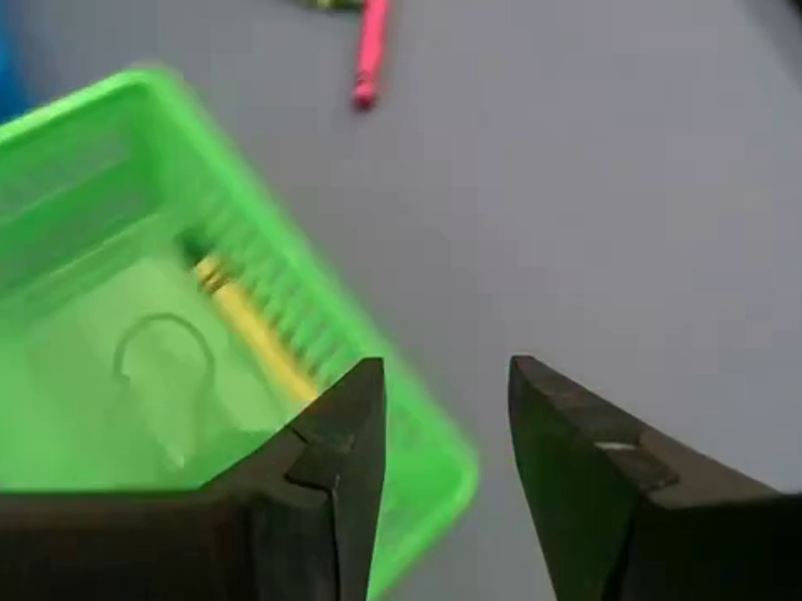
**Question:** Relative to the hand, does the green tray seen at (x=65, y=334) fall on the left or right?
**Answer:** left

